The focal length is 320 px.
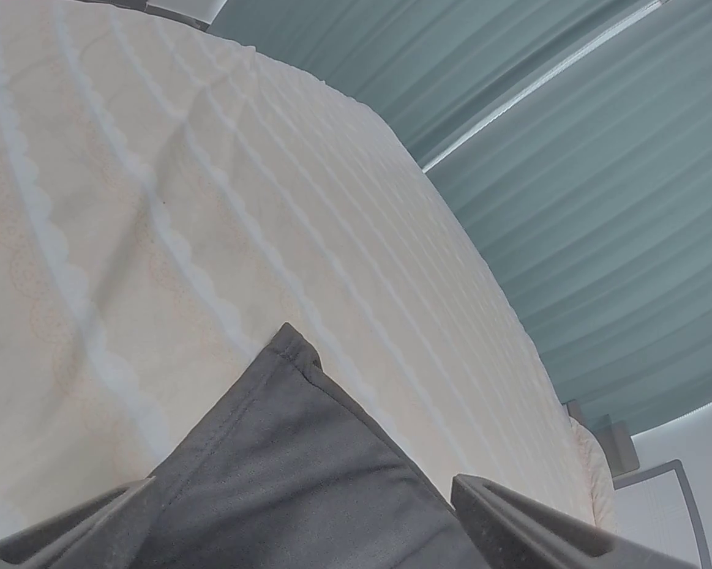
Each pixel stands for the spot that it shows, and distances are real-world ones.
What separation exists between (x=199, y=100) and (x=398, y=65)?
4.509ft

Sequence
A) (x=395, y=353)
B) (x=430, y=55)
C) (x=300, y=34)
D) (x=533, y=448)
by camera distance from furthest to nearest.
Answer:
(x=300, y=34) > (x=430, y=55) > (x=533, y=448) > (x=395, y=353)

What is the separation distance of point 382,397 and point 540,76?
59.44 inches

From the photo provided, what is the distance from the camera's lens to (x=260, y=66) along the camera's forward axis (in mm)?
521

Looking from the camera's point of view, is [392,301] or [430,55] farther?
[430,55]

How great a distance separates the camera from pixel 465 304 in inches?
24.94

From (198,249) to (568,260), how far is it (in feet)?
5.077

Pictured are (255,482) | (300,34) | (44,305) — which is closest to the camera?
(44,305)

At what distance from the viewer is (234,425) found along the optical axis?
0.148m

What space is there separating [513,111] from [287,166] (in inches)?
50.85

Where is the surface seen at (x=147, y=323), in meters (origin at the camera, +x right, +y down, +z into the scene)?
(-0.109, 0.018, 0.145)

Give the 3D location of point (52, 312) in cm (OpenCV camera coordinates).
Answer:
(-13.9, 0.9, 10.7)

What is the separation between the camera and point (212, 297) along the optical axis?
18.8cm

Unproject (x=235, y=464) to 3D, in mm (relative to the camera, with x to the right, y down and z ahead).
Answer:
(-59, 90, 136)

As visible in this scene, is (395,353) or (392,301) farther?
(392,301)

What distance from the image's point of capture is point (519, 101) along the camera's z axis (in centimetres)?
120.9

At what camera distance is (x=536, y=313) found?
1.446 metres

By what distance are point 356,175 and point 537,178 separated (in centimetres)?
110.9

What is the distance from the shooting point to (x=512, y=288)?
1459 millimetres

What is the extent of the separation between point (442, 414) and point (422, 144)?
1358mm

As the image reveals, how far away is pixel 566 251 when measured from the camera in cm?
131.7

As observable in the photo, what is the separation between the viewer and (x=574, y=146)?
117.7cm
